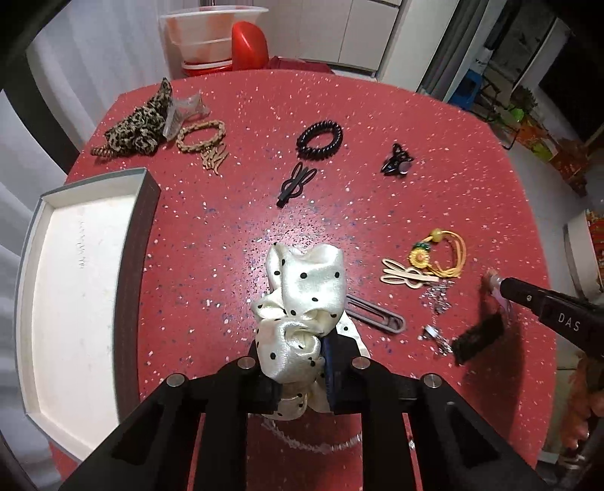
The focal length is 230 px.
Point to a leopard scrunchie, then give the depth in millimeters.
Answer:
[140, 125], 192 millimeters

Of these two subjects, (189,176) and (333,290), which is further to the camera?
(189,176)

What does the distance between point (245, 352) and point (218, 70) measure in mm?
1091

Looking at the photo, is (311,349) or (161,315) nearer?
(311,349)

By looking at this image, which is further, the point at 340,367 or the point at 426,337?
the point at 426,337

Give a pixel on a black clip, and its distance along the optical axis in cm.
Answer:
(296, 183), 20.7 cm

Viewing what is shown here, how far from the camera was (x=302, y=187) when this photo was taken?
0.689 ft

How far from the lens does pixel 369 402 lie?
57 millimetres

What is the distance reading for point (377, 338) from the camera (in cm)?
17.3

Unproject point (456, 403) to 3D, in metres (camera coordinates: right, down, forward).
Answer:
(0.046, 0.044, 0.049)

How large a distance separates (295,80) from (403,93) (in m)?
0.189

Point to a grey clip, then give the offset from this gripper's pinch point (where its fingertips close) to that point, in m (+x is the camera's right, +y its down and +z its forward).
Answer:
(378,314), offset (0.060, 0.010, 0.047)

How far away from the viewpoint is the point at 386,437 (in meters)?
0.043

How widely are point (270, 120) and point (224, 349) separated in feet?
0.809

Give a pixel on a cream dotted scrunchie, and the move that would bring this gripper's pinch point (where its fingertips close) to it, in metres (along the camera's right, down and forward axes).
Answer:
(306, 295), offset (0.001, -0.020, -0.037)

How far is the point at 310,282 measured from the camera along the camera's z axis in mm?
95

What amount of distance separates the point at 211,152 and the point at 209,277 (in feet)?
0.443

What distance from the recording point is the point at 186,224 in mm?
189

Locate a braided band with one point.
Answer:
(200, 136)

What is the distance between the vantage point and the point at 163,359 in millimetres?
151

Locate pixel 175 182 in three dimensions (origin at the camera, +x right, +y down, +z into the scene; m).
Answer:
(-0.128, -0.076, 0.202)

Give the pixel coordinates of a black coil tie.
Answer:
(320, 140)

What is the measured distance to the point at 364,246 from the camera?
198 mm
